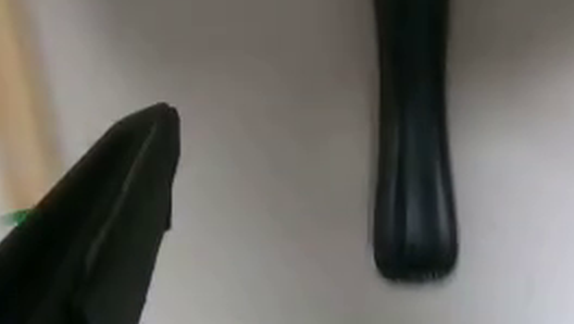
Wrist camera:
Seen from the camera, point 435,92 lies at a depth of 0.158 m.
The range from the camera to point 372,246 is 0.176 m.
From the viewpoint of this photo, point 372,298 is 0.182 m away.
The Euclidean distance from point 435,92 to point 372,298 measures 0.058 m.
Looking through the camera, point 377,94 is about 0.166 m away.
